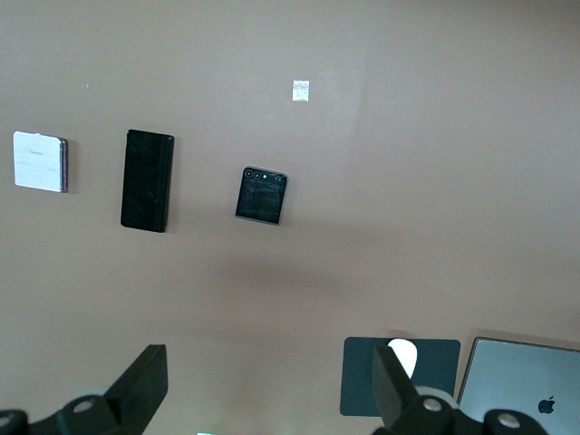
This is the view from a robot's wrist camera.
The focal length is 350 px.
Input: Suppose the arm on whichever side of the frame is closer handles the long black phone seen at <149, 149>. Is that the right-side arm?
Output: no
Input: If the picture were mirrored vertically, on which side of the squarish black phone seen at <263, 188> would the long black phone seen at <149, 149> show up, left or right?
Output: left
